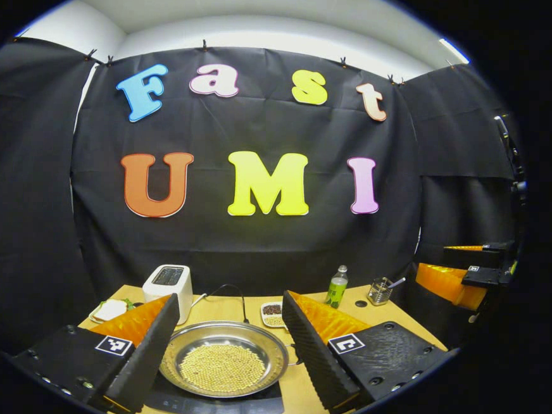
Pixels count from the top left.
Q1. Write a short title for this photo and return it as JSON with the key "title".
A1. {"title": "Gripper Facing a Tabletop Beneath Colourful Letters"}

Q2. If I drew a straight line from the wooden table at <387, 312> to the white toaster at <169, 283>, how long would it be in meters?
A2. 0.770 m

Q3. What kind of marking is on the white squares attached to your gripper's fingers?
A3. Black-and-white fiducial marker patterns

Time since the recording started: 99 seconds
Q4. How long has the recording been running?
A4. The recording has been running for 99 seconds.

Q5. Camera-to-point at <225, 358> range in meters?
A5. 0.327 m

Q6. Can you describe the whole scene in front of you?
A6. You are looking through a wide fisheye lens at a light brown table, with a pair of black and orange gripper fingers in the foreground. On the table are a metal pan of small yellowish grains or beans, a white appliance, a green bottle and a metal holder. Behind it hangs a black cloth backdrop with big colourful letters spelling "Fast UMI".

